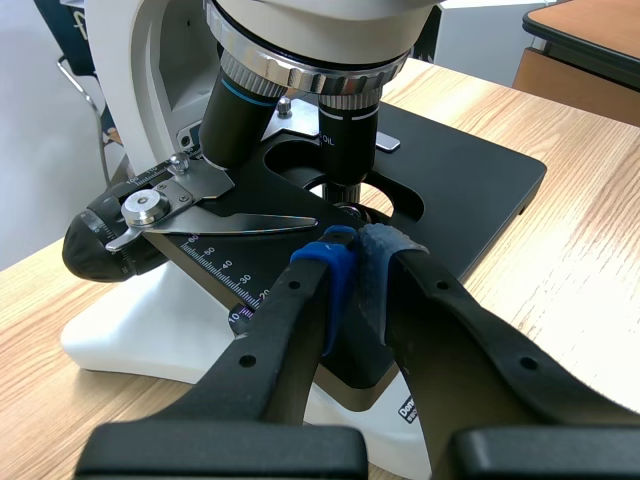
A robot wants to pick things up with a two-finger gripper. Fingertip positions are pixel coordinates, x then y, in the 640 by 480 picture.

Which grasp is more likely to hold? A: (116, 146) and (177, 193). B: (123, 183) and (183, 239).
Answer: B

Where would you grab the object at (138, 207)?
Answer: [[128, 189], [172, 233]]

